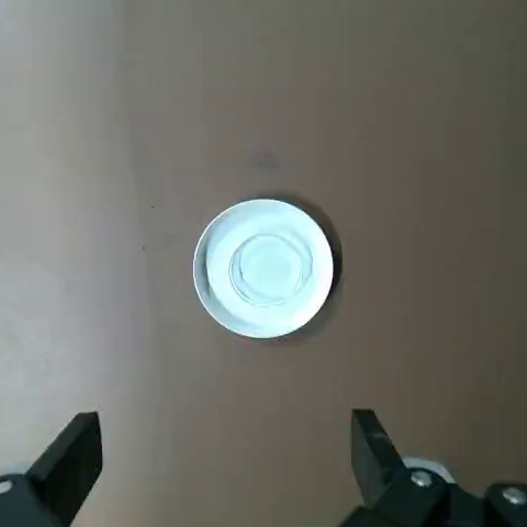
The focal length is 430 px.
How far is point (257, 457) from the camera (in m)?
0.615
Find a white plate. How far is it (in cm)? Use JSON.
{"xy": [262, 260], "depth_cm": 57.5}
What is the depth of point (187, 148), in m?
0.557
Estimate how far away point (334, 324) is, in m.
0.591
